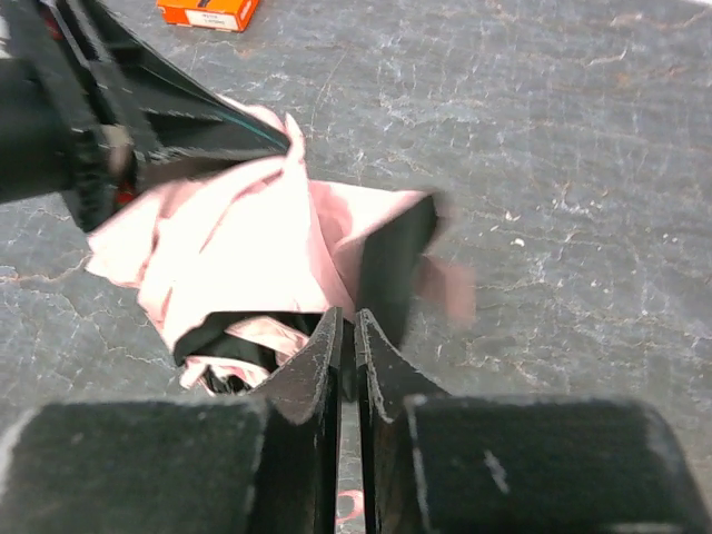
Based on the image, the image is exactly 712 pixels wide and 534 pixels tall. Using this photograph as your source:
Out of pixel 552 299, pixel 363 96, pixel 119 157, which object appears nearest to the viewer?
pixel 119 157

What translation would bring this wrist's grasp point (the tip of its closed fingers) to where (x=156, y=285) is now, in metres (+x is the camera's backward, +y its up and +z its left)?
(-0.035, 0.010, 0.082)

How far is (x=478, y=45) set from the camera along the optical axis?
452 millimetres

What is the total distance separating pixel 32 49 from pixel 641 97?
1.550 ft

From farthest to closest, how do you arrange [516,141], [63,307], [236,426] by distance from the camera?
[516,141] > [63,307] > [236,426]

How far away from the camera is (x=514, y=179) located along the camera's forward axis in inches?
15.10

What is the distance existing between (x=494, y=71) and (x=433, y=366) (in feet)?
1.00

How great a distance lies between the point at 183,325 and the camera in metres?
0.18

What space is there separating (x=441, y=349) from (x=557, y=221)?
15.0 cm

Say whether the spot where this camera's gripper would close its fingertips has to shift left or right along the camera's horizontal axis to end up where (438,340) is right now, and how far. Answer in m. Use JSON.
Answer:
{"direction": "right", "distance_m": 0.066}

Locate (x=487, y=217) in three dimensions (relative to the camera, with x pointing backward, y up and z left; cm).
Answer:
(-37.0, 4.3, -11.4)

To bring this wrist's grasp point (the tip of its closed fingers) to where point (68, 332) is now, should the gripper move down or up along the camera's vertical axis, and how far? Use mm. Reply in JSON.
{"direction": "down", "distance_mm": 35}

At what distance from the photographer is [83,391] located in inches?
13.18

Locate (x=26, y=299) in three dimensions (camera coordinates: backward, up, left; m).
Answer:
(-0.370, -0.027, 0.282)

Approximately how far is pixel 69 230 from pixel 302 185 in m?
0.30

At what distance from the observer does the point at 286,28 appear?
484mm

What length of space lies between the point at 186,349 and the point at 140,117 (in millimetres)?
97

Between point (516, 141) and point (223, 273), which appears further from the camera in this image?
point (516, 141)

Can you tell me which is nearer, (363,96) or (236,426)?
(236,426)

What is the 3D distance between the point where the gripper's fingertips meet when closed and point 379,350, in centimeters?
4.5

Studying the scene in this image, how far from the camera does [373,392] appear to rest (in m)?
0.08

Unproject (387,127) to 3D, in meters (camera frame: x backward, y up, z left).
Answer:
(-0.416, 0.135, -0.032)

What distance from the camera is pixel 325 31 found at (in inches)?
18.76

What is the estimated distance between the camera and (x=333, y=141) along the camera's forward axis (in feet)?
1.36

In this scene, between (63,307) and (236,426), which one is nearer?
(236,426)

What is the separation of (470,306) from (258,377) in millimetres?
202

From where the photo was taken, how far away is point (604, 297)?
1.099 feet
